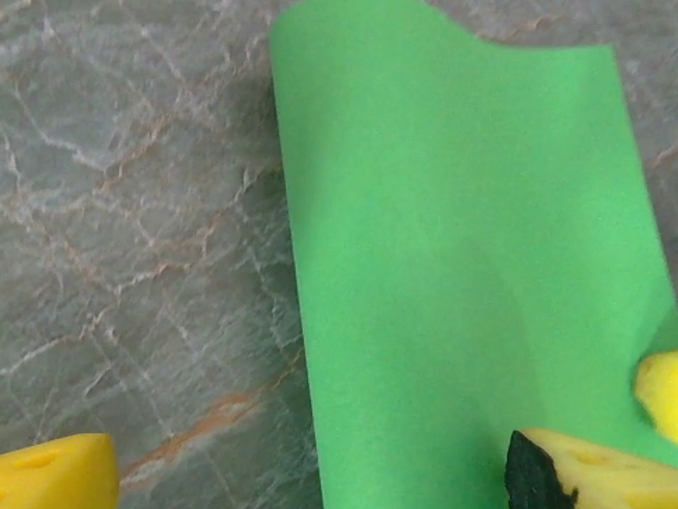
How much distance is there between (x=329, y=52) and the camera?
0.334ft

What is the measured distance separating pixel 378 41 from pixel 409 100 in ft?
0.041

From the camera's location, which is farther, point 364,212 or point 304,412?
point 304,412

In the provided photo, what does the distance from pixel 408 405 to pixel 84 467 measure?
0.173 ft

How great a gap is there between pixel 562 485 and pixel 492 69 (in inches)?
3.45

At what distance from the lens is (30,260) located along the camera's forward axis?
0.327 ft

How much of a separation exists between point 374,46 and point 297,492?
3.59 inches

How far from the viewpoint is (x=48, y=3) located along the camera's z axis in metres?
0.109

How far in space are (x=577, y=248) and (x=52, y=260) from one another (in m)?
0.112

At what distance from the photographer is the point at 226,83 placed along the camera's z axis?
0.408ft

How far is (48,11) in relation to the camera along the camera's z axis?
4.29 inches

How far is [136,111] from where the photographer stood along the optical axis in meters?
0.114

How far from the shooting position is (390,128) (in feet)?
0.333

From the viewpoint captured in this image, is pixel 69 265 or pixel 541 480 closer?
pixel 541 480

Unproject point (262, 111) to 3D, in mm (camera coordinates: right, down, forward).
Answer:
(-18, -33, 127)

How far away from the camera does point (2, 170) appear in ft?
0.328

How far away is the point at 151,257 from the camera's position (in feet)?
0.361

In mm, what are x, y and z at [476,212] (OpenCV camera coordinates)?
(27, -8, 110)

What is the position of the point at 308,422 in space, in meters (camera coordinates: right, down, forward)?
(-0.007, 0.036, 0.119)
